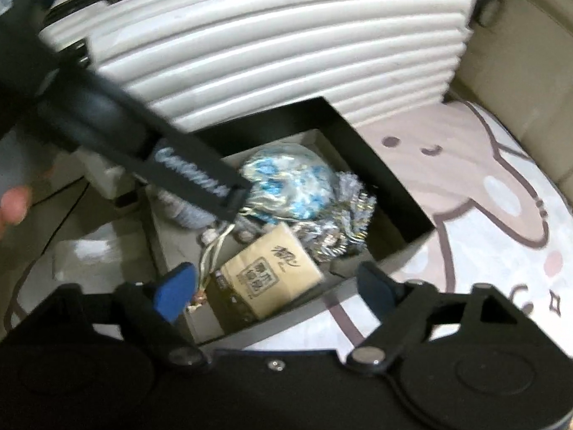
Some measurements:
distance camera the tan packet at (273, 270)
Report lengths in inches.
Seen from the camera, the tan packet at (273, 270) lies at a depth of 8.9 inches.
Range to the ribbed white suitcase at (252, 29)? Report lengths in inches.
The ribbed white suitcase at (252, 29) sits 8.4 inches from the camera.
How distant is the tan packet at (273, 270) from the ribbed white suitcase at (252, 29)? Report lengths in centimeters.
From the ribbed white suitcase at (252, 29) to the tan packet at (273, 270) it is 18.1 centimeters.
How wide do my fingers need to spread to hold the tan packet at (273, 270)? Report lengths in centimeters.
Side to side, the width of the tan packet at (273, 270) is about 6.1 centimeters.
